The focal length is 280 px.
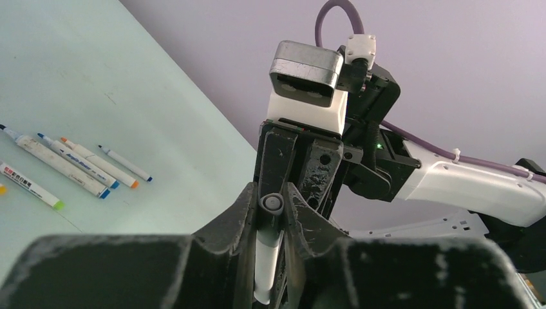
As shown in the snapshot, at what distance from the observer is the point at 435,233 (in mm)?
423

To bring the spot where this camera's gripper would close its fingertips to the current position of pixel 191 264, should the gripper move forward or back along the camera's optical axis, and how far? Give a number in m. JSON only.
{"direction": "back", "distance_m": 0.113}

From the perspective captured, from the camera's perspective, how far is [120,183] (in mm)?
390

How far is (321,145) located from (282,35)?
51.2cm

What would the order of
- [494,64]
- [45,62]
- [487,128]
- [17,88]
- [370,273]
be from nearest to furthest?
[370,273] < [17,88] < [45,62] < [494,64] < [487,128]

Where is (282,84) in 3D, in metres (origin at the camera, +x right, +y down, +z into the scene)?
(0.005, -0.047, 0.181)

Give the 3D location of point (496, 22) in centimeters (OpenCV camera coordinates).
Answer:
(42.7, -25.6, 53.0)

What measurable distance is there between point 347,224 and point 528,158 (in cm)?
44.3

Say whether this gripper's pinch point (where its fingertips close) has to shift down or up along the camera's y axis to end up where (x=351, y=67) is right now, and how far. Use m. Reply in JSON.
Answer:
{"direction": "up", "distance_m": 0.071}

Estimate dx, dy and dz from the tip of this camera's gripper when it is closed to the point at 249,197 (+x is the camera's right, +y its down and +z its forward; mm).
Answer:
(-8, 0, -34)

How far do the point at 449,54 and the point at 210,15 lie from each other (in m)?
0.534

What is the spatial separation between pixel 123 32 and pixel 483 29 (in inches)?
28.96

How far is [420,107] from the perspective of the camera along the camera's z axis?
2.033 ft

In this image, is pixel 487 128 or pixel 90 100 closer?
pixel 90 100

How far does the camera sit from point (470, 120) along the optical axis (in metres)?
0.606

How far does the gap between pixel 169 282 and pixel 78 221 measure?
1.225 ft

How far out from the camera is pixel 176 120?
55.6cm

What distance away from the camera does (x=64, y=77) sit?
0.420 m

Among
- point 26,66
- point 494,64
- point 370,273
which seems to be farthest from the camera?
point 494,64

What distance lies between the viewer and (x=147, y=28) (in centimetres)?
69.5

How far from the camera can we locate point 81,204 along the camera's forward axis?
338 mm

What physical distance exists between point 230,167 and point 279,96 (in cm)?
41.3

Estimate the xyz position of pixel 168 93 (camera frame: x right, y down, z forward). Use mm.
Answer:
(-226, -132, 585)

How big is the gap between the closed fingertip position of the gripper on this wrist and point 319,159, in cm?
5.5

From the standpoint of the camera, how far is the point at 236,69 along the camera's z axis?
684 mm

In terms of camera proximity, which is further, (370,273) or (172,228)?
(172,228)

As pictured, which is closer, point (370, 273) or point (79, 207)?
point (370, 273)
